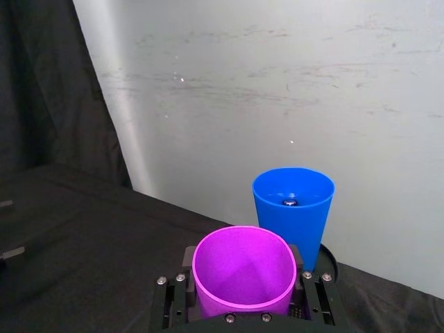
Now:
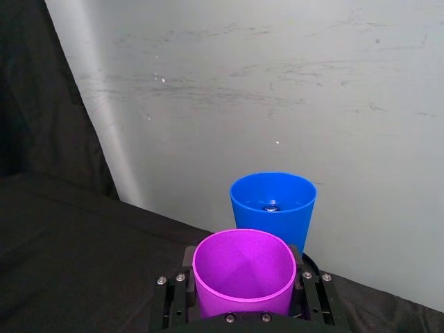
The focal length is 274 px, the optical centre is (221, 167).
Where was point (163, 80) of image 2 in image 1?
[182, 79]
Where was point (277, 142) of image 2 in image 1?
[291, 141]
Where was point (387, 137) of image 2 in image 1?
[400, 138]
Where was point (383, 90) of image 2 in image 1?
[398, 93]
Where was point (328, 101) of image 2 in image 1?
[343, 102]
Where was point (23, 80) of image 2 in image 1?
[50, 77]
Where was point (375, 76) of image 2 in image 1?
[390, 79]
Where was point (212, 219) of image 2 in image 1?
[224, 216]
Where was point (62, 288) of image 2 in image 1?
[90, 269]
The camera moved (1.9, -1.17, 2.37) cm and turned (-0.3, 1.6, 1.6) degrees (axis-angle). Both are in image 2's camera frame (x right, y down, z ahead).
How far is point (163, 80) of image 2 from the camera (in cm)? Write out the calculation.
In image 1: (182, 79)
Lens distortion: small
Without the rotation = (182, 79) rotated by (0.3, -1.6, -1.6) degrees = (172, 78)
Parallax in x = 172 - 163 = 9 px, too small to triangulate
Depth by eye ≈ 71.8 cm
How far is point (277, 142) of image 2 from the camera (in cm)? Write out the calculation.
In image 1: (291, 141)
Lens distortion: small
Without the rotation = (291, 141) rotated by (0.3, -1.6, -1.6) degrees = (282, 138)
Parallax in x = 282 - 277 = 5 px, too small to triangulate
Depth by eye ≈ 62.6 cm
